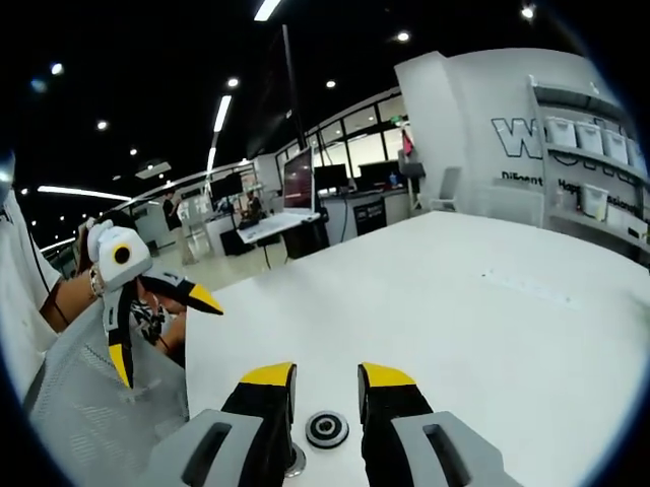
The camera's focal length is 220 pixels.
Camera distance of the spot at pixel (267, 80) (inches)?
Approximately 86.6 inches.
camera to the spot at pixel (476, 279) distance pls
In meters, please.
It's 0.382 meters away.
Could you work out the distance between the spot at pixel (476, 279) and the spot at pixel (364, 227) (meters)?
Roughly 1.916 meters.
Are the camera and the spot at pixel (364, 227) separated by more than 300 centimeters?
No.
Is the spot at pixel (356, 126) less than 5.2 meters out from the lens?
Yes.
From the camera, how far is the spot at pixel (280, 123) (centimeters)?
380.4 centimeters.
